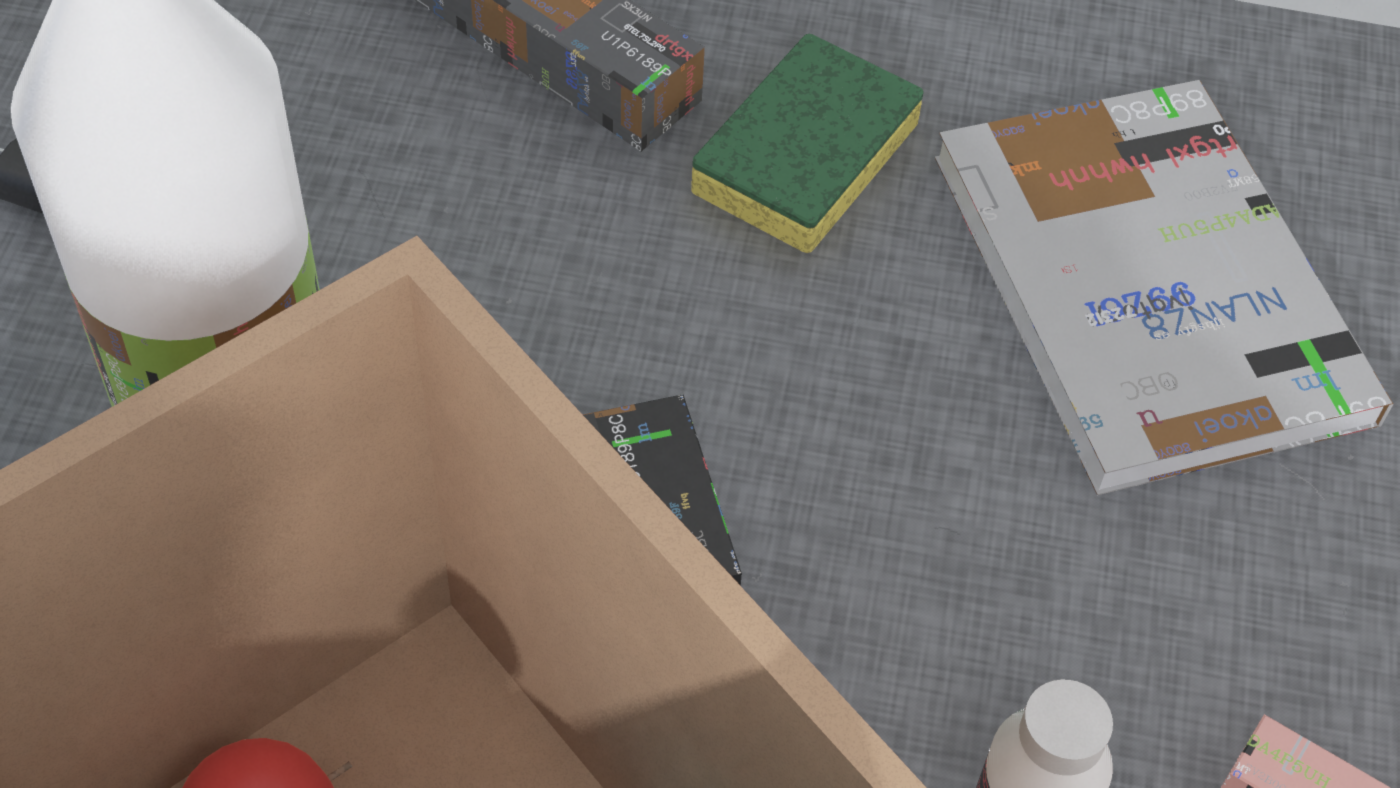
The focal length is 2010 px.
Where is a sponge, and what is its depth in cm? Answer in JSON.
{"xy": [806, 142], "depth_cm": 95.0}
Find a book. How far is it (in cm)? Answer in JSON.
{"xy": [1157, 286], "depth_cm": 91.6}
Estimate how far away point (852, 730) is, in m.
0.561
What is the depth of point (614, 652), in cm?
67.9
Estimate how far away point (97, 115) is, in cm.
63.5
